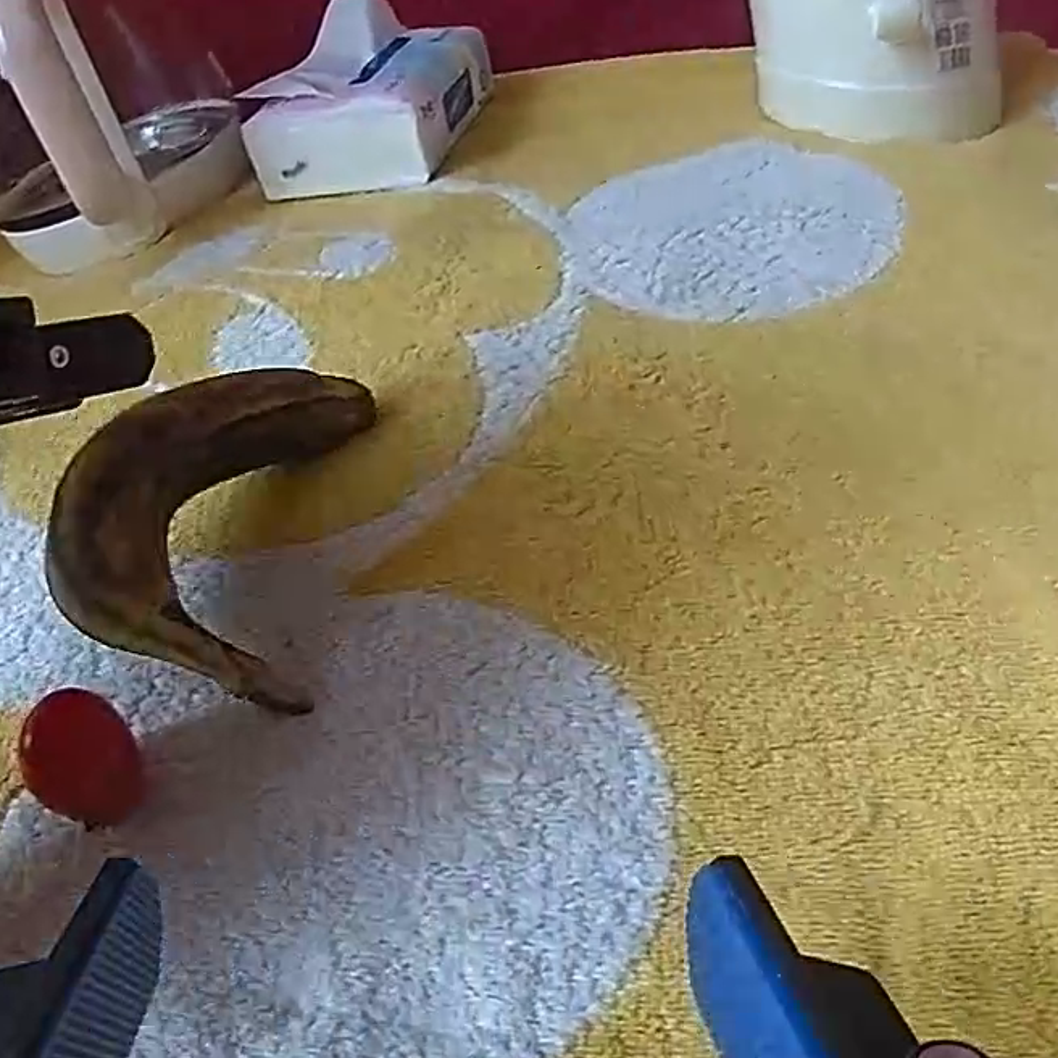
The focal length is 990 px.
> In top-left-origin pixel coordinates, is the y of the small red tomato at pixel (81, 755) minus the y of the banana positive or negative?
Positive.
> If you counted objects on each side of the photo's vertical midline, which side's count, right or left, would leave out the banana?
Right.
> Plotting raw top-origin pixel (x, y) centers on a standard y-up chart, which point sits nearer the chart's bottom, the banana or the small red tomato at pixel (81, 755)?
The banana.
